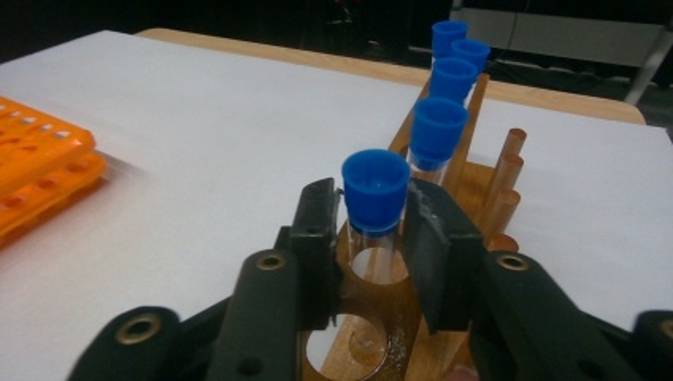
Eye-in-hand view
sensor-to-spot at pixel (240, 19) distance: 152.6 centimeters
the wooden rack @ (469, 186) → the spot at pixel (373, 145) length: 10.0 centimeters
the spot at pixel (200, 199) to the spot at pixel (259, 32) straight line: 149.5 centimeters
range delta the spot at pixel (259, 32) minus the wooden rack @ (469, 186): 131.0 centimeters
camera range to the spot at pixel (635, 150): 29.6 centimeters
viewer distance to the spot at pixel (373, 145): 31.4 centimeters
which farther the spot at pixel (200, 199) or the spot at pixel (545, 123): the spot at pixel (545, 123)
